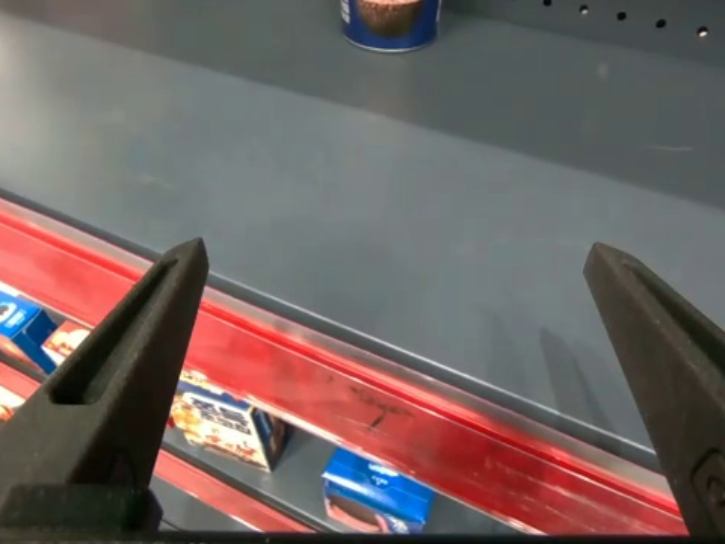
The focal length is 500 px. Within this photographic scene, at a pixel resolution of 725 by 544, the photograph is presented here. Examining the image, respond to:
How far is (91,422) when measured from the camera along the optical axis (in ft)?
0.23

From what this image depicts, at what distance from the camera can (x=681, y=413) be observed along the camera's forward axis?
0.277 ft

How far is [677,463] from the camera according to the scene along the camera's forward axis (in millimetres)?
87

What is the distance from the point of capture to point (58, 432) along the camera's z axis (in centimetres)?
6.9

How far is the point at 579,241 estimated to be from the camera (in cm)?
22.9

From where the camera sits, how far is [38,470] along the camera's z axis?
63 millimetres

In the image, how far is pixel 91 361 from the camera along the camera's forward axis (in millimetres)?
82

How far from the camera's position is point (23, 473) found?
6.3cm

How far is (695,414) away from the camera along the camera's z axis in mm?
81
